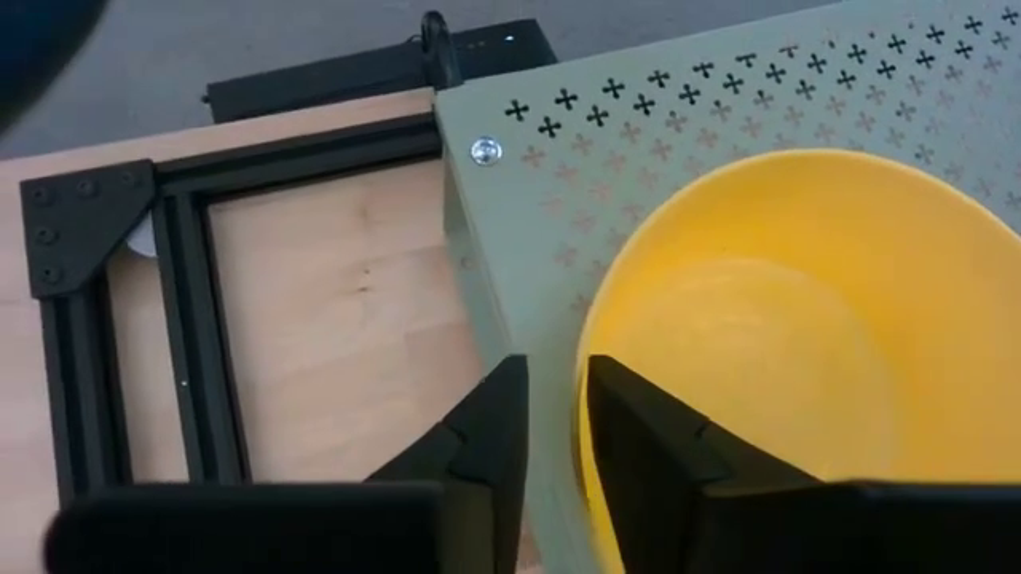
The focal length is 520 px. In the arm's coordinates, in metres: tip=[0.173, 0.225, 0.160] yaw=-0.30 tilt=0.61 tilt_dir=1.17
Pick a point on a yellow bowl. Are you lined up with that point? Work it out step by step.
Yellow bowl: pixel (809, 294)
Spot straight below the gripper: (542, 394)
Error right in the image: about 0.075 m
Error up in the image: about 0.027 m
Image right, in the arm's axes = (cos(yaw), sin(yaw)) = (cos(-0.30), sin(-0.30)) = (0.955, -0.296)
Image up, in the arm's axes = (-sin(yaw), cos(yaw)) = (0.296, 0.955)
Move = error right * image right + error up * image up = 0.075 * (0.955, -0.296) + 0.027 * (0.296, 0.955) = (0.080, 0.004) m
Target = tip + move = (0.173, 0.225) + (0.080, 0.004) = (0.253, 0.229) m
Length of the move = sqrt(0.080^2 + 0.004^2) = 0.080 m
Lined up (within 0.02 m)? 0.080 >= 0.02, so no
